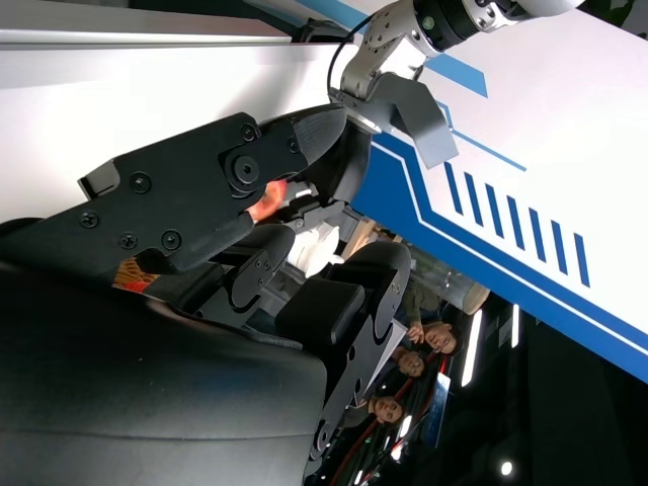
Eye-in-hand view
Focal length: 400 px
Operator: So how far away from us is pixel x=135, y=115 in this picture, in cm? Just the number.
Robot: 27.7
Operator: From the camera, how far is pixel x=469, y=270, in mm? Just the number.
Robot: 1200
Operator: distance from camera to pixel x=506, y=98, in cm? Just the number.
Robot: 98.4
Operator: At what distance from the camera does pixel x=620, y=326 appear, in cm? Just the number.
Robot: 105.8
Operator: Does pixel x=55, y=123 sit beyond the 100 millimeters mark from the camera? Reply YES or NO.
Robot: YES
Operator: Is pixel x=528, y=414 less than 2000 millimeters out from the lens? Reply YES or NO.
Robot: NO
